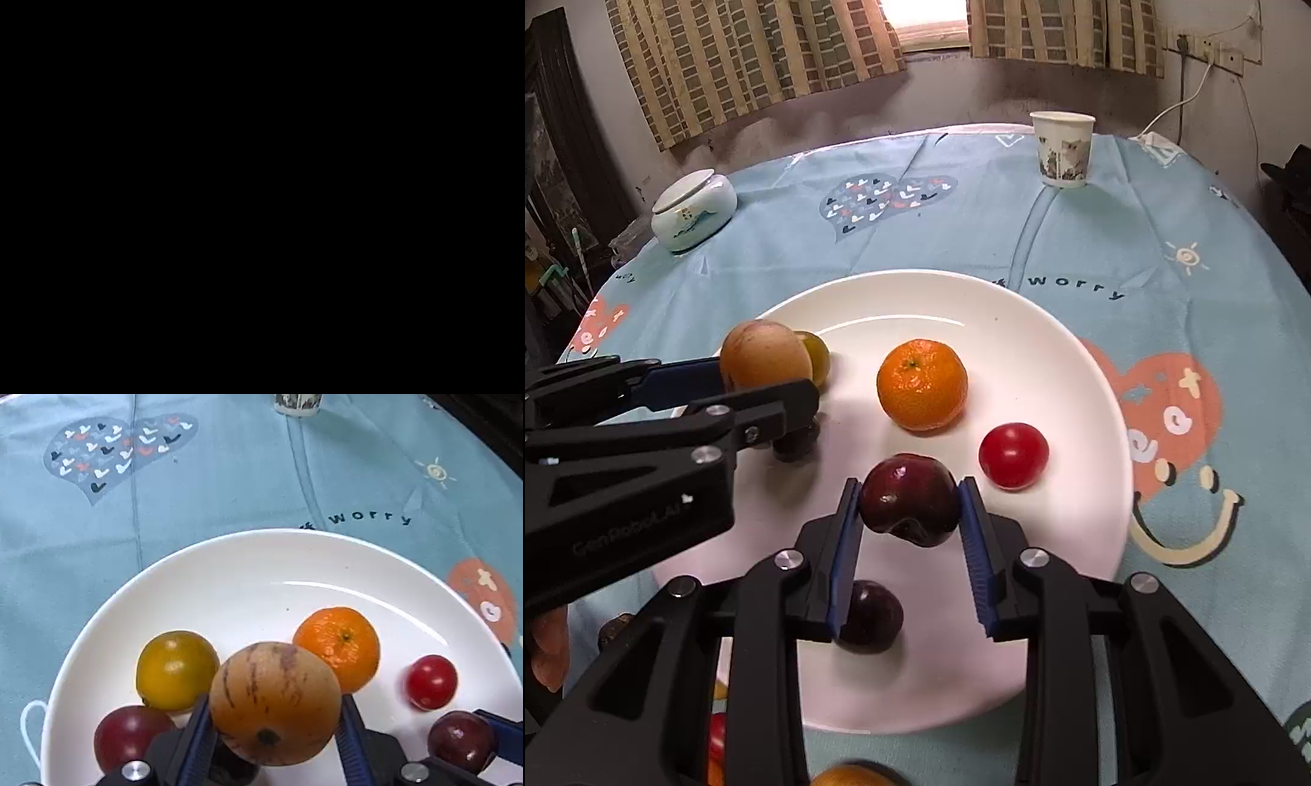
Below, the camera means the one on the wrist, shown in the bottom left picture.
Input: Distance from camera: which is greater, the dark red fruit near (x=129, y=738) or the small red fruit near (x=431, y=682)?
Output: small red fruit
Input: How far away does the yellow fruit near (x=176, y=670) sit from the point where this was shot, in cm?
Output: 15.7
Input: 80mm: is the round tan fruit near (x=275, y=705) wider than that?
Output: No
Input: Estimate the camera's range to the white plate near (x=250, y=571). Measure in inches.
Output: 8.6
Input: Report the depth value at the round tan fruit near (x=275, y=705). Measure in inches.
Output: 3.8
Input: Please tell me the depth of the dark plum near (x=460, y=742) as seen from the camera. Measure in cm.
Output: 11.6
